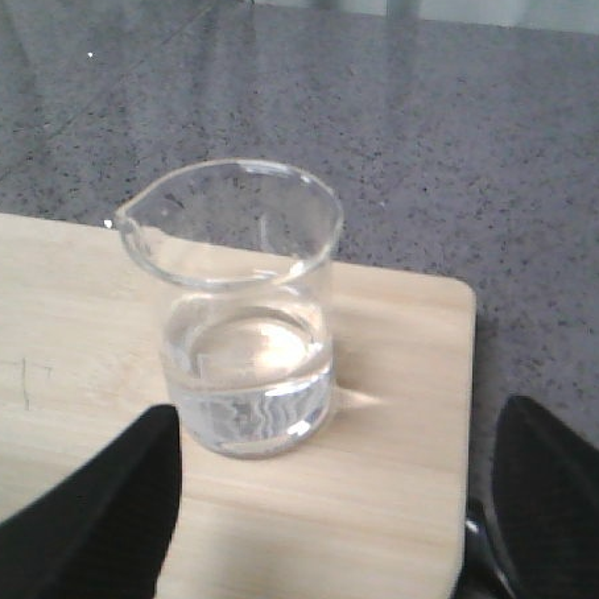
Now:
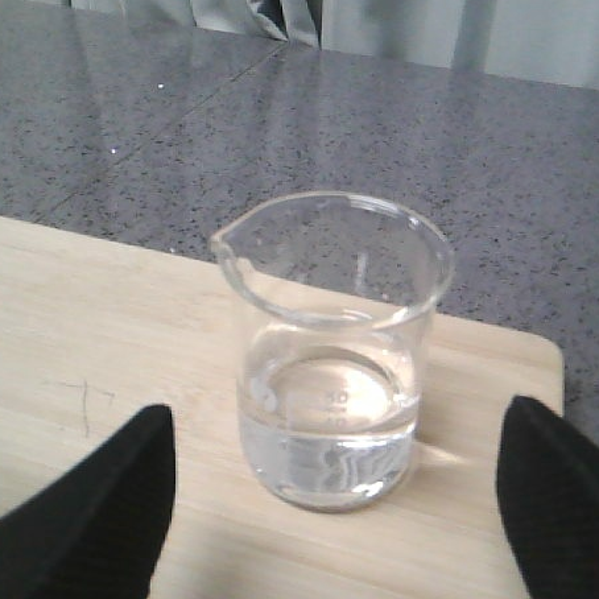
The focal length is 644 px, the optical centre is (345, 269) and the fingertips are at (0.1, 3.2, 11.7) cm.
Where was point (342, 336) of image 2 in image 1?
[254, 295]
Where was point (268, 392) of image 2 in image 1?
[188, 357]
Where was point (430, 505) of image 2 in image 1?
[349, 444]
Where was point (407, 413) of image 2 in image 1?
[319, 358]
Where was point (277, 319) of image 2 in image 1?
[185, 289]
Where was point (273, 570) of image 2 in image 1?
[203, 515]
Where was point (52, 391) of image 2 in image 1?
out of view
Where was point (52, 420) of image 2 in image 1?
out of view
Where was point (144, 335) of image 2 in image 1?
[78, 309]
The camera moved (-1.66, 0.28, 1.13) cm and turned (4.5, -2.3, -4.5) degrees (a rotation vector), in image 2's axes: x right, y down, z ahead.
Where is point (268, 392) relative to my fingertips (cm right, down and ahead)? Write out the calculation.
Same point in image 1: (188, 357)
Lens distortion: small
Corrected for the turn = (188, 357) rotated by (-4.5, 2.3, 4.5) degrees = (205, 396)
Disparity in x = 205 - 268 = -63 px
Pixels from centre = 205 - 345 = -140 px
Depth = (focal length * move right - pixels from centre * move ahead) / disparity = (644 * (-1.66) - (-140) * 1.13) / (-63) = (-1069.04 - (-158.2)) / (-63) = -910.84 / (-63) = 14.5 cm
Right of the camera = (x - centre x) * depth / focal length = (268 - 345) * 14.5 / 644 = -1.7 cm
Down from the camera = (y - centre y) * depth / focal length = (392 - 269) * 14.5 / 644 = 2.8 cm
From the fingertips = (right, down, depth) - fingertips = (-1.7, 2.8, 14.5) - (0.1, 3.2, 11.7) = (-1.8, -0.4, 2.8) cm
Between the fingers? no
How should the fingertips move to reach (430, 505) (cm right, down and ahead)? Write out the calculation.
Same point in image 1: (349, 444)
Lens distortion: small
Corrected for the turn = (349, 444) rotated by (-4.5, 2.3, 4.5) degrees = (359, 500)
Disparity in x = 359 - 430 = -71 px
Pixels from centre = 359 - 345 = 14 px
Depth = (focal length * move right - pixels from centre * move ahead) / disparity = (644 * (-1.66) - 14 * 1.13) / (-71) = (-1069.04 - 15.82) / (-71) = -1084.86 / (-71) = 15.3 cm
Right of the camera = (x - centre x) * depth / focal length = (430 - 345) * 15.3 / 644 = 2.0 cm
Down from the camera = (y - centre y) * depth / focal length = (505 - 269) * 15.3 / 644 = 5.6 cm
From the fingertips = (right, down, depth) - fingertips = (2.0, 5.6, 15.3) - (0.1, 3.2, 11.7) = (1.9, 2.4, 3.6) cm
Between the fingers? no
